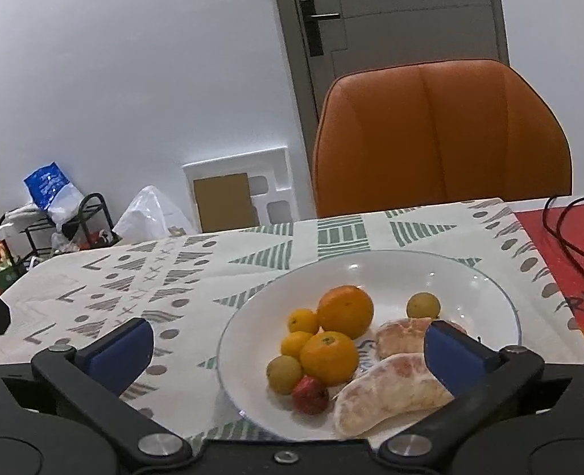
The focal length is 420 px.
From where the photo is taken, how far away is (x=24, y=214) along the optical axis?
1.795 m

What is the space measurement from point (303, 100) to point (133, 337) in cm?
160.9

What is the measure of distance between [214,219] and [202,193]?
0.412 ft

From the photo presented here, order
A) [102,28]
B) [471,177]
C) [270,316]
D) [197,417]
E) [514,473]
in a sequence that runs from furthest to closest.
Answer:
[102,28], [471,177], [270,316], [197,417], [514,473]

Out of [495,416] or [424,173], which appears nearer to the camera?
[495,416]

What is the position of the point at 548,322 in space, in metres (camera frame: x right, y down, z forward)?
(0.188, 0.064, 0.267)

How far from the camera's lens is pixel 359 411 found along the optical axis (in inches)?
9.35

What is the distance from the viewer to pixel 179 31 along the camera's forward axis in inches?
60.68

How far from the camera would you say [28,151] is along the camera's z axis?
72.42 inches

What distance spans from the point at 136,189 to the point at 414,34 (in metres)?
1.380

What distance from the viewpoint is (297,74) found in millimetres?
1577

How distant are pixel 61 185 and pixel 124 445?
209.1cm

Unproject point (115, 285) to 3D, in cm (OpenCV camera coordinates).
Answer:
(-21.1, 5.9, 47.9)

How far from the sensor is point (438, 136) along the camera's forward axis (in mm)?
724

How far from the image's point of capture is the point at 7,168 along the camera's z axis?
1.892m

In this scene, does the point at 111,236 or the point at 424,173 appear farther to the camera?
the point at 111,236

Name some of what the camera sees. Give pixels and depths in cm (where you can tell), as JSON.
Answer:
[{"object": "black cable", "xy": [582, 255]}, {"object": "small red fruit", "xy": [310, 395], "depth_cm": 25.3}, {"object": "white plate", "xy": [473, 295], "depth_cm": 29.5}, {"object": "orange chair", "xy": [439, 136], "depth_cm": 72.3}]

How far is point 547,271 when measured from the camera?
0.307 m
